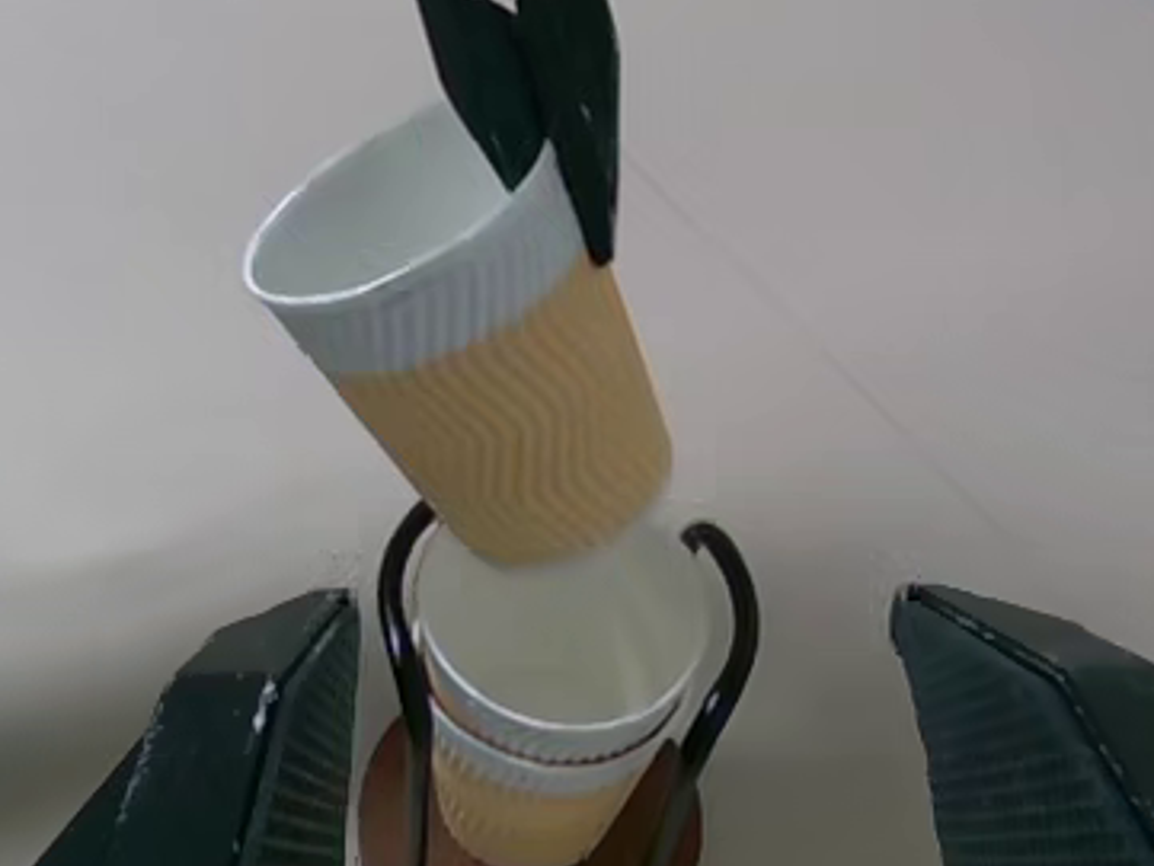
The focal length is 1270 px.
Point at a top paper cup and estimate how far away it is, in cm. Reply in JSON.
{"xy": [452, 305], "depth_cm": 21.7}
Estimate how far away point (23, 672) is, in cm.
40.6
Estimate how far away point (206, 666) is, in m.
0.08
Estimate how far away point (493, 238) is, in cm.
21.4
